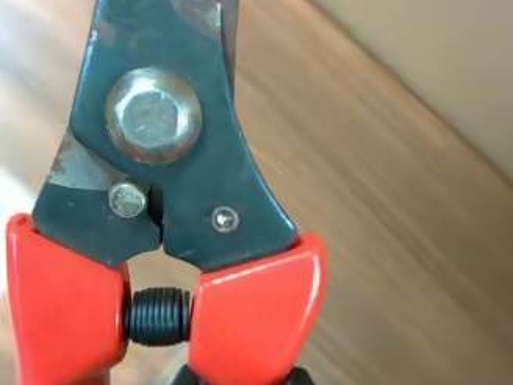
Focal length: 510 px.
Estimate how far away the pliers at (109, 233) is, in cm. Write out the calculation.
Physical size ≈ 4.1 cm
Edge pixels: (9, 255), (275, 197)
Size in the image = √((275 − 9)² + (255 − 197)²) = 272 px
Distance from the camera = focal length × physical size / size in the image = 510 × 4.1 / 272 = 7.7 cm
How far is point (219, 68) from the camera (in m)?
0.07
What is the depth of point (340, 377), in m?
0.42
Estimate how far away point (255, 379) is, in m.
0.08
